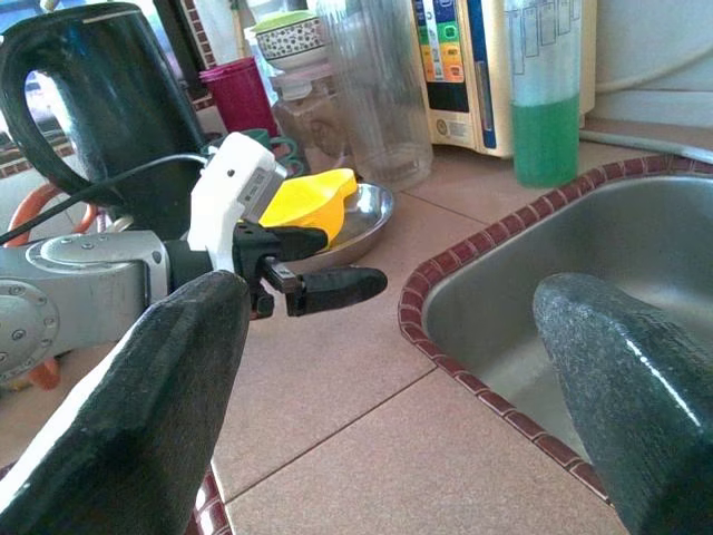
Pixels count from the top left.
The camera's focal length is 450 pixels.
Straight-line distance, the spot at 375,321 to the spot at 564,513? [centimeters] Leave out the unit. 16.8
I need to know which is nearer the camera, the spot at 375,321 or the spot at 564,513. spot at 564,513
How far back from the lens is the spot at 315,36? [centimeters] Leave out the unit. 49.4
